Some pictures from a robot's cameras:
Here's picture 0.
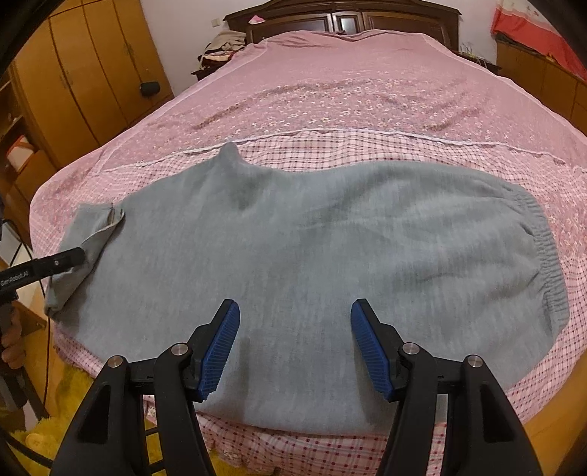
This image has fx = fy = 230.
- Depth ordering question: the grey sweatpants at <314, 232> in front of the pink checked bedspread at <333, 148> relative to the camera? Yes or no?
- yes
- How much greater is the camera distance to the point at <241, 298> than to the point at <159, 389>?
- about 8.8 cm
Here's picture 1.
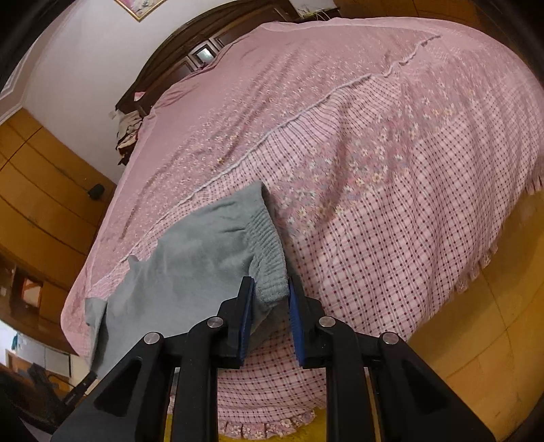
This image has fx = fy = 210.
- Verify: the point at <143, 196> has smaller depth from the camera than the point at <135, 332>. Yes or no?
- no
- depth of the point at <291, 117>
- about 25.4 cm
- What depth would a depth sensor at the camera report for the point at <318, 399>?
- about 13.5 cm
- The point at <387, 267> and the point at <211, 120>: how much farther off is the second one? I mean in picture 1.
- about 24.9 cm
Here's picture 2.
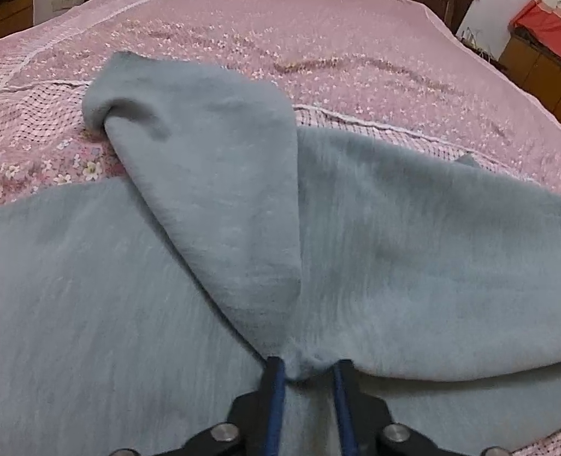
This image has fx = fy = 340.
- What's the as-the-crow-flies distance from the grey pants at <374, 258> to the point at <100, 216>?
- about 13.4 cm
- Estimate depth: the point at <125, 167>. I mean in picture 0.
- about 30.9 cm
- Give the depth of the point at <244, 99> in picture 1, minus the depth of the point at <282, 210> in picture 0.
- 20.8 cm
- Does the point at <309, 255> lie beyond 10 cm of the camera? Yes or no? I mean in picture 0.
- yes
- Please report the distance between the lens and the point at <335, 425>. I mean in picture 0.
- about 8.9 cm
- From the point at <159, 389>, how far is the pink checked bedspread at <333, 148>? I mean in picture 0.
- about 22.0 cm
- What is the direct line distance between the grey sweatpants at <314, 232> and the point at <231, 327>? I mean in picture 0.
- about 8.0 cm
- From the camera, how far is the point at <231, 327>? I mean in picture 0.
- about 10.0 cm
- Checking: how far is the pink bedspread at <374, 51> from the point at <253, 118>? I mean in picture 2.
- about 42.6 cm
